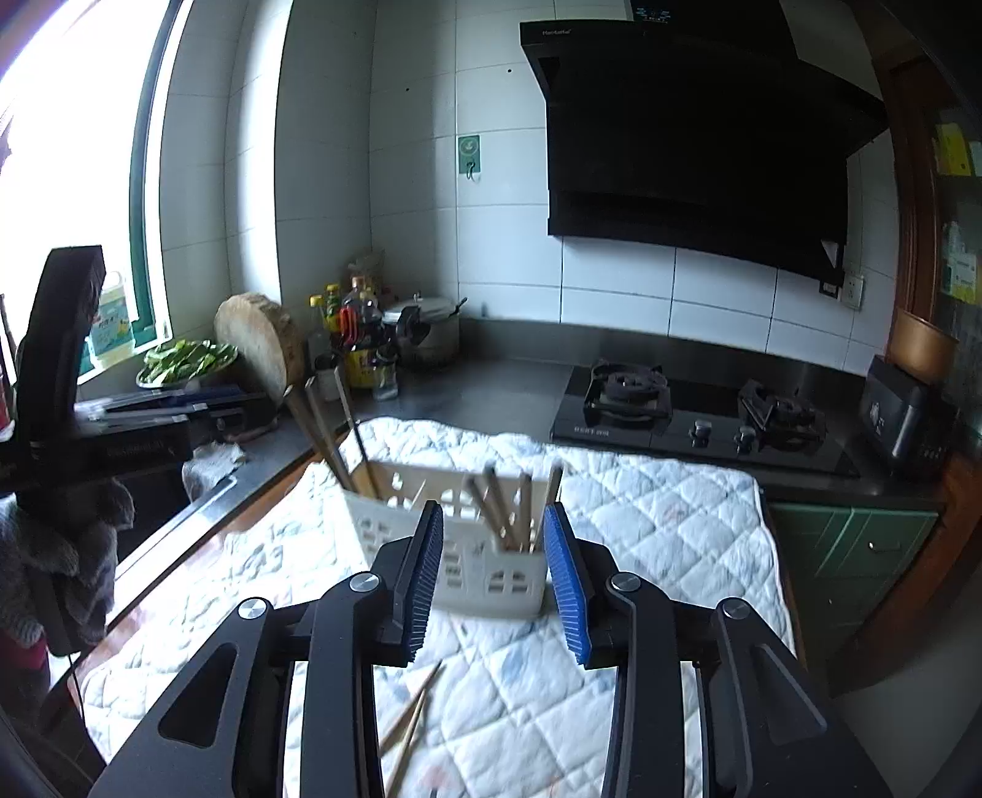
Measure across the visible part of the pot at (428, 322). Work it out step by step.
True span ≈ 19.9 cm
Edge pixels: (420, 368), (425, 297)
Span in the image = √((425 - 420)² + (368 - 297)²) = 71 px
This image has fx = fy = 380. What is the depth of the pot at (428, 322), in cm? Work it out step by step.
Distance from the camera = focal length × true span / span in the image = 380 × 19.9 / 71 = 106.5 cm
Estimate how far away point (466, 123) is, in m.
0.89
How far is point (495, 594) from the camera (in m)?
0.33
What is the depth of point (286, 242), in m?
0.82
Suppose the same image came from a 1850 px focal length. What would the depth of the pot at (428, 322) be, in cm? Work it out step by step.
Distance from the camera = focal length × true span / span in the image = 1850 × 19.9 / 71 = 518.5 cm
